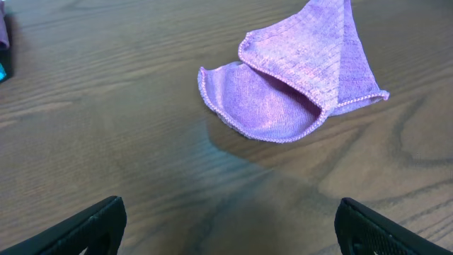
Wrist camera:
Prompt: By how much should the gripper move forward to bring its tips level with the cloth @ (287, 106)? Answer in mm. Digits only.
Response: 160

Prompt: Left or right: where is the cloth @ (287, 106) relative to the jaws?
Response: right

